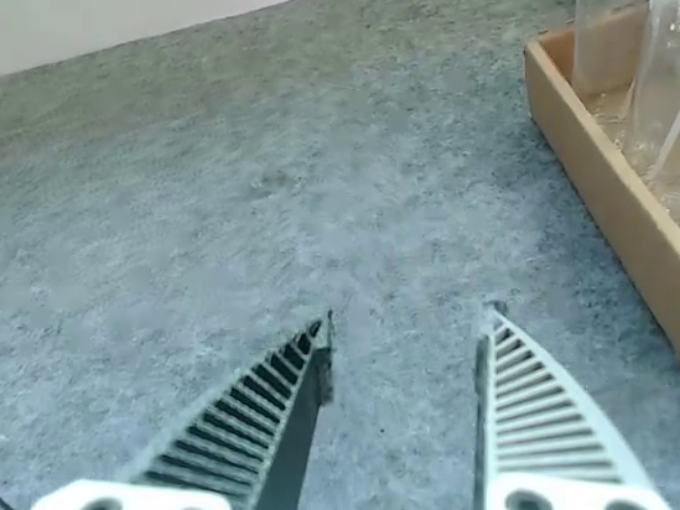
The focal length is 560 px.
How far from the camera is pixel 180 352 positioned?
24.2 cm

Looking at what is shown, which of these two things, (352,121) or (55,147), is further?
(55,147)

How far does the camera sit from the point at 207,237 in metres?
0.282

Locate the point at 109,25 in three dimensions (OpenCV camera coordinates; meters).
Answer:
(-0.180, -0.180, 0.441)

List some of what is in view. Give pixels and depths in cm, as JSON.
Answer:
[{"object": "box", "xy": [621, 212], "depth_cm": 19.0}]

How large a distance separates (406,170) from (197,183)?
118 mm

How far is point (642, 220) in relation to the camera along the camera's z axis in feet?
0.576

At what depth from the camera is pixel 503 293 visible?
21.7cm

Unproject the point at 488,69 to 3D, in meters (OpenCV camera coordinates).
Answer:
(0.082, -0.102, 0.306)

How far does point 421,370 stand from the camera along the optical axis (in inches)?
8.11

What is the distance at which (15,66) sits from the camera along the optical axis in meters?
0.466

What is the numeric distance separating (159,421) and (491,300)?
13.9 centimetres

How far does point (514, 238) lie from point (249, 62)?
0.773ft

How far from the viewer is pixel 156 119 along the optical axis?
366 mm

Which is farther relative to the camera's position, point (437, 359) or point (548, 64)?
point (548, 64)

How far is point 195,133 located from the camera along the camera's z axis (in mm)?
344

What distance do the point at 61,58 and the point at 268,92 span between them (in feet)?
0.727

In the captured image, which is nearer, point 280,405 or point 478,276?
point 280,405
